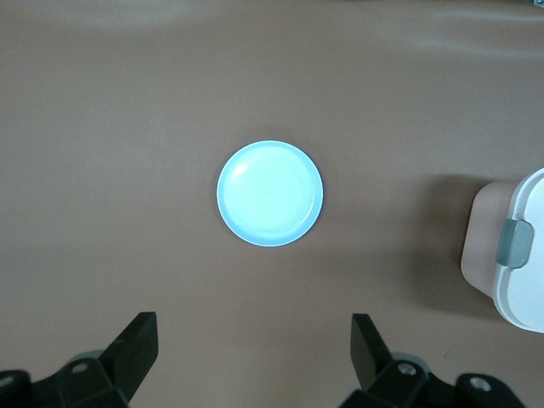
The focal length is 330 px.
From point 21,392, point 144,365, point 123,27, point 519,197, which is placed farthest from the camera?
point 123,27

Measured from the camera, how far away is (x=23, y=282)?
0.61 m

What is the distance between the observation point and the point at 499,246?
1.508 feet

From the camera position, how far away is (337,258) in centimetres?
60.7

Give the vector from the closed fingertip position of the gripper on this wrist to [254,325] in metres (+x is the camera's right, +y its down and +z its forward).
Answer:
(-0.027, 0.158, 0.451)

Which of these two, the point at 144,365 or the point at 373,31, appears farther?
the point at 373,31

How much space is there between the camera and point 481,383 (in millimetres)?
95

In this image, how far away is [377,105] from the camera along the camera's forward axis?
1.921 ft

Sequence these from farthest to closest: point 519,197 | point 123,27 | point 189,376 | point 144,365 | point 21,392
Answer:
point 189,376, point 123,27, point 519,197, point 144,365, point 21,392

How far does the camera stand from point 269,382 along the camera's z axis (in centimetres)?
62.4

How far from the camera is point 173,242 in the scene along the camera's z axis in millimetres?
602

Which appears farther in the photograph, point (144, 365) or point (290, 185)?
point (290, 185)

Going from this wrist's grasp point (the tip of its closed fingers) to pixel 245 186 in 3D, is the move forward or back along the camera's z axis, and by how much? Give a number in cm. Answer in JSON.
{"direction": "forward", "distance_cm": 42.4}

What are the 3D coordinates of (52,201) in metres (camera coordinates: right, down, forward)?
(-0.405, -0.010, 0.595)

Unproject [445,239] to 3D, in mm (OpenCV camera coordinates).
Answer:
(316, 59, 605)

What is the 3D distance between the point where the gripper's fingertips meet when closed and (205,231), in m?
0.45

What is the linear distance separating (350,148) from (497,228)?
0.26 metres

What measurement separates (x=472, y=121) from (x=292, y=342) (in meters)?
0.52

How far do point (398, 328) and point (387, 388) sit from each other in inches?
23.12

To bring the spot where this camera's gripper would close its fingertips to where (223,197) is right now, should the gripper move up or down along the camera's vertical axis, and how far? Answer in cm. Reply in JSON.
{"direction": "up", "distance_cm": 8.0}

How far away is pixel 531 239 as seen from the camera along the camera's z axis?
0.45 metres

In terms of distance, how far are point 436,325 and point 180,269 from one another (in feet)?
1.61

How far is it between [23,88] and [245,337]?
601 millimetres

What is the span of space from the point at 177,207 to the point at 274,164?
194 mm

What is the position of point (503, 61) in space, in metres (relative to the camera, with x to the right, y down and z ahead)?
(0.406, -0.259, 0.580)

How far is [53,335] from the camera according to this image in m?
0.61
